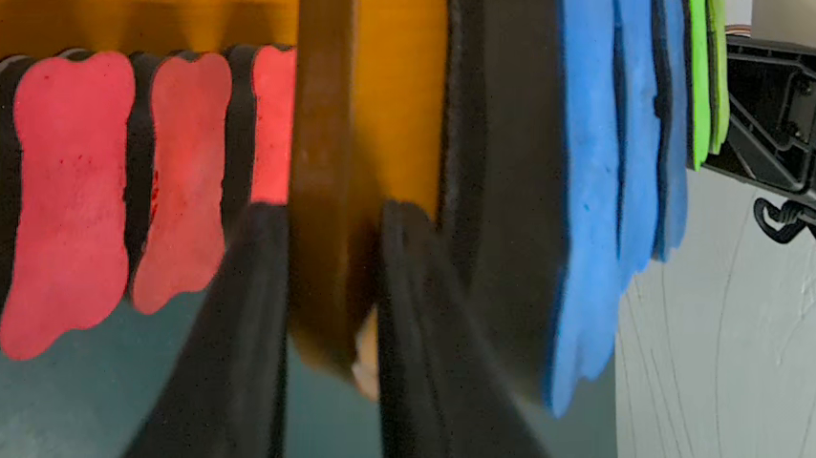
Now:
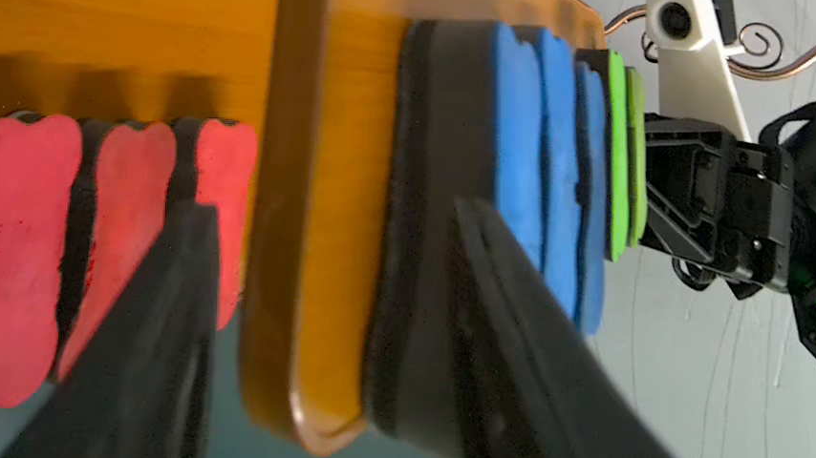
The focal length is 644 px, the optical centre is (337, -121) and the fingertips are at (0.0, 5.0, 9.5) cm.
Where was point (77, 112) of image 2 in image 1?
[129, 47]
